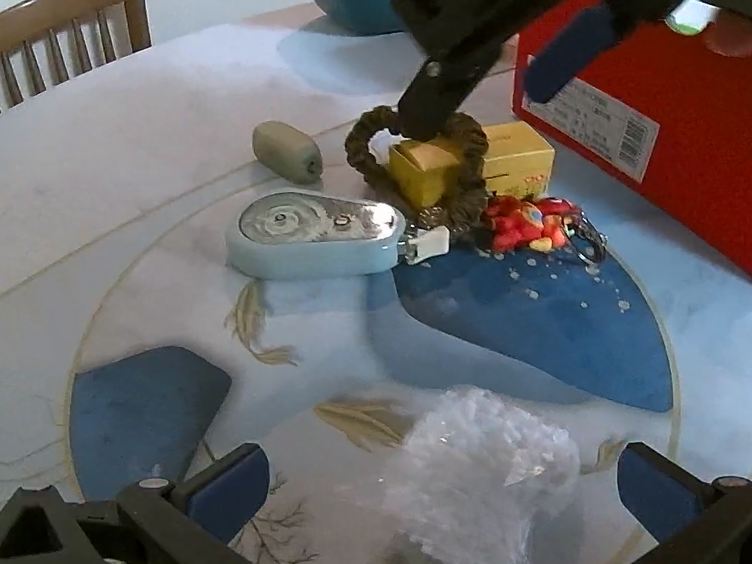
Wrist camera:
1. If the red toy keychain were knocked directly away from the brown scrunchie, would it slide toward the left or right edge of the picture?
right
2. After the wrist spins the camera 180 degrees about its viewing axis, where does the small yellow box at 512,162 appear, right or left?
left
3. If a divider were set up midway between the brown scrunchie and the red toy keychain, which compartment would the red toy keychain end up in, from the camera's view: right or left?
right
